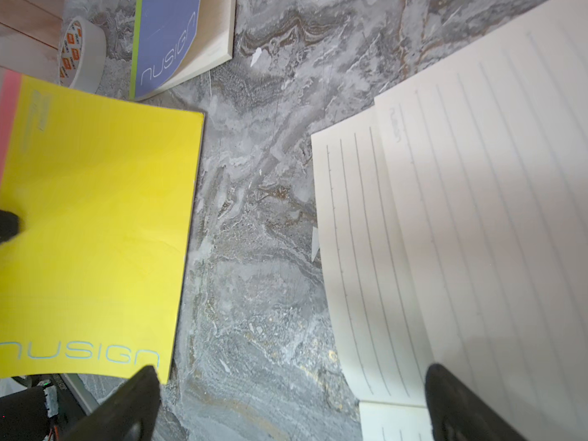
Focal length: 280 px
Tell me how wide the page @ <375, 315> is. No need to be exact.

Close to 5 centimetres.

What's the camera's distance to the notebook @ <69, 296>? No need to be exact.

Somewhere near 21 centimetres.

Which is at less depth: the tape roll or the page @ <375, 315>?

That would be the page.

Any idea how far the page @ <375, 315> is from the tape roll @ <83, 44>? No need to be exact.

Around 44 centimetres, point to point.

